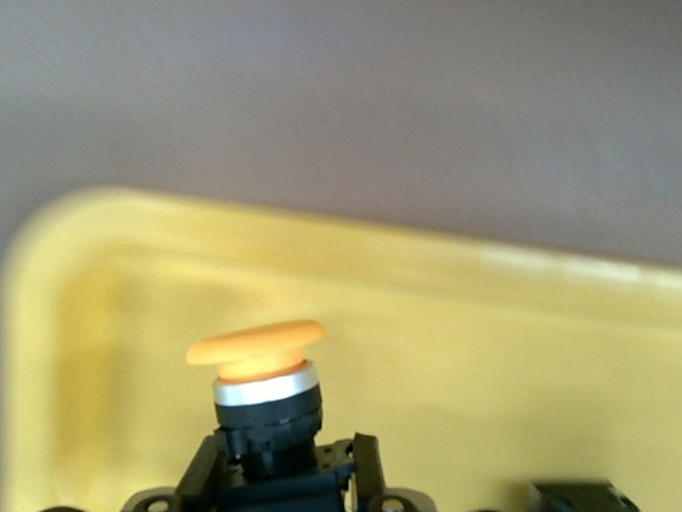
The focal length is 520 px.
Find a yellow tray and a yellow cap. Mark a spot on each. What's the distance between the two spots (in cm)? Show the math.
Yellow tray: pixel (500, 367), depth ≈ 19.8 cm
Yellow cap: pixel (261, 351), depth ≈ 14.2 cm
Offset in the image plane ≈ 8.5 cm
Depth offset = 19.8 - 14.2 = 5.6 cm
Straight-line distance = √(offset in the image plane² + depth offset²) = √(8.5² + 5.6²) = 10.2 cm
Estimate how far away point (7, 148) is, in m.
0.171
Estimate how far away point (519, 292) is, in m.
0.187
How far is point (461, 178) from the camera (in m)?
0.181
